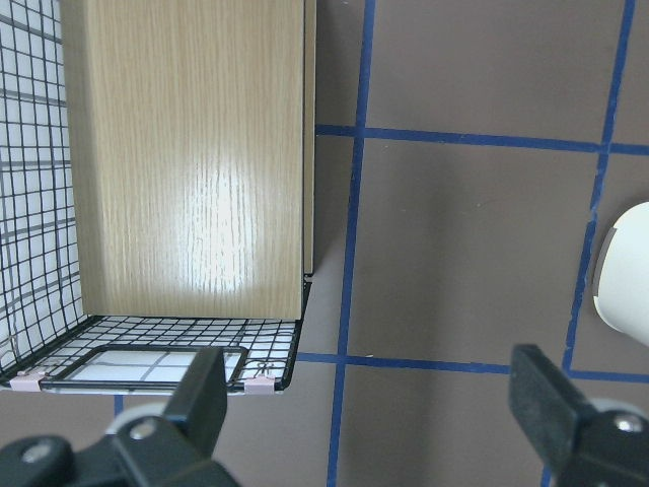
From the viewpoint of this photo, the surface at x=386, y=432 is 498 mm away.
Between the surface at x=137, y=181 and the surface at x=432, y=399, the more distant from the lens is the surface at x=432, y=399.
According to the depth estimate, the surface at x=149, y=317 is 439 mm from the camera.
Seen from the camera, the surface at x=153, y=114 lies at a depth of 391 mm.
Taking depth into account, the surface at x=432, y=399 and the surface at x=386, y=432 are 60 mm apart.
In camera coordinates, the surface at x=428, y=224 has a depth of 475 mm.
